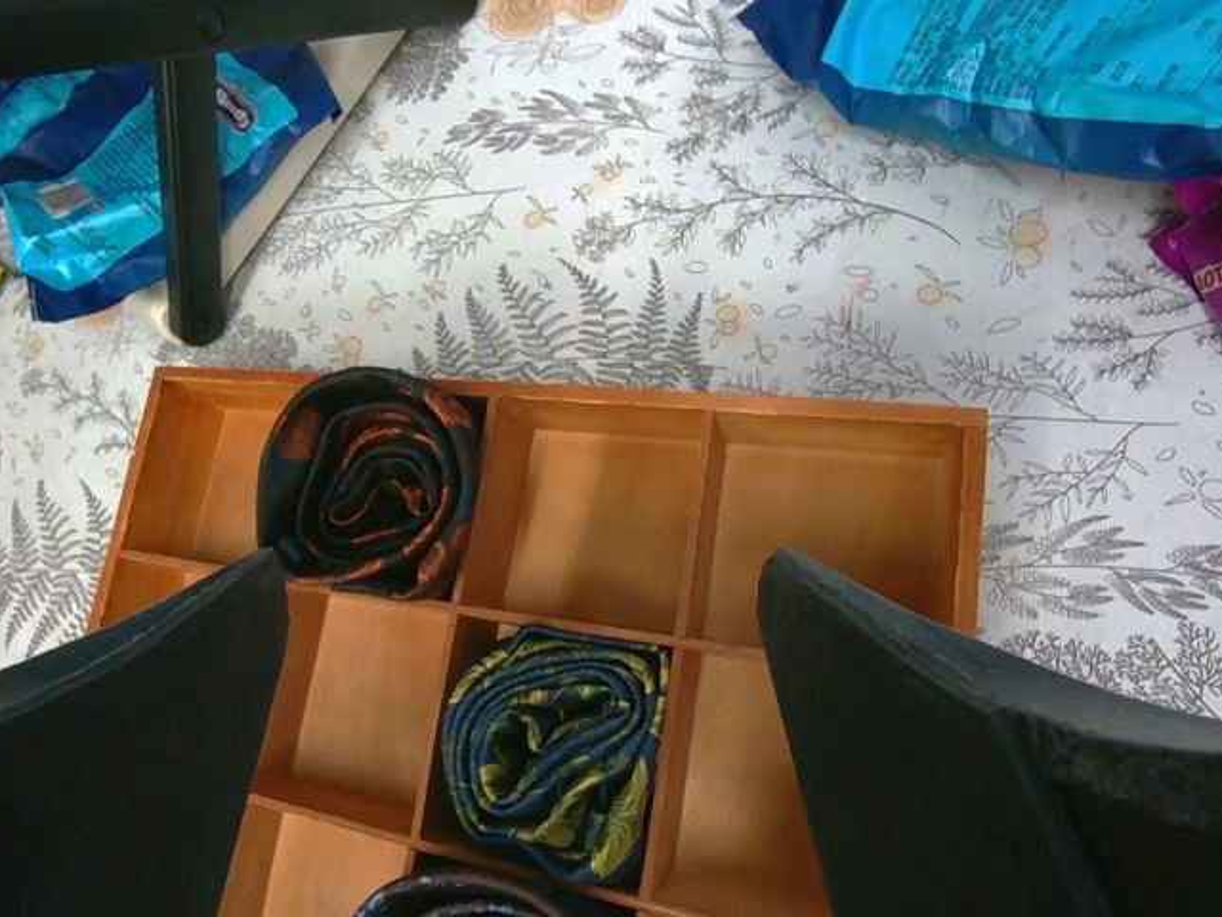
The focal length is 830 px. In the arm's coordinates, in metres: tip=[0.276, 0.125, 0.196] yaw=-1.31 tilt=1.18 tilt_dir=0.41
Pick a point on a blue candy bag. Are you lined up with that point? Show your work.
Blue candy bag: at (1167, 90)
Where the gripper would land if it went straight down: (667, 632)
Offset right in the image ≈ 0.172 m
Offset up in the image ≈ 0.165 m
Image right, in the arm's axes = (cos(yaw), sin(yaw)) = (cos(-1.31), sin(-1.31)) = (0.258, -0.966)
Image up, in the arm's axes = (-sin(yaw), cos(yaw)) = (0.966, 0.258)
Move = offset right · image right + offset up · image up = 0.172 · (0.258, -0.966) + 0.165 · (0.966, 0.258) = (0.204, -0.124) m
New position = tip + move = (0.276, 0.125) + (0.204, -0.124) = (0.480, 0.001) m
Length of the move = √(0.204² + (-0.124)²) = 0.239 m
Lined up (within 0.02 m)? 0.239 ≥ 0.02, so no
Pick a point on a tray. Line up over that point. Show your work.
Tray: at (650, 488)
Where the gripper would land if it went straight down: (667, 632)
Offset right in the image ≈ -0.012 m
Offset up in the image ≈ 0.062 m
Image right, in the arm's axes = (cos(yaw), sin(yaw)) = (cos(-1.31), sin(-1.31)) = (0.258, -0.966)
Image up, in the arm's axes = (-sin(yaw), cos(yaw)) = (0.966, 0.258)
Move = offset right · image right + offset up · image up = -0.012 · (0.258, -0.966) + 0.062 · (0.966, 0.258) = (0.057, 0.028) m
New position = tip + move = (0.276, 0.125) + (0.057, 0.028) = (0.333, 0.153) m
Length of the move = √(0.057² + 0.028²) = 0.064 m
Already lined up (within 0.02 m)? 0.064 ≥ 0.02, so no
